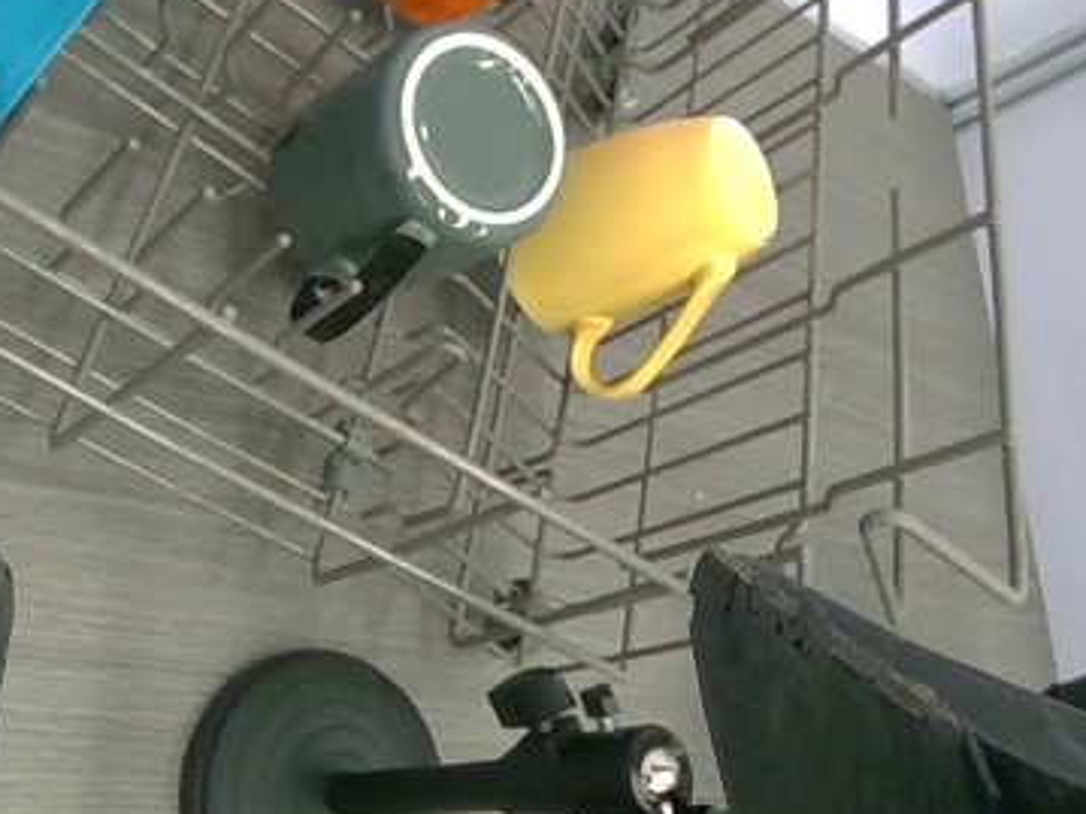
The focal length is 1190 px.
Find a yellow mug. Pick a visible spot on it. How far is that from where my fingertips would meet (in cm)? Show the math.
Where the fingertips would meet: pixel (347, 570), depth ≈ 14.9 cm
Yellow mug: pixel (664, 207), depth ≈ 48.3 cm
Forward = object depth - fingertip depth = 48.3 - 14.9 = 33.4 cm
Right of the fingertips ≈ 12.1 cm
Down from the fingertips ≈ -10.6 cm
Total distance = √(forward² + right² + down²) = √(33.4² + 12.1² + (-10.6)²) = 37.1 cm
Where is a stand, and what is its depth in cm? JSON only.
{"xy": [316, 797], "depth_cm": 44.0}
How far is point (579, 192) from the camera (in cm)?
50.7
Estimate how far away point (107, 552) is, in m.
0.438
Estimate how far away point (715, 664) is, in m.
0.139
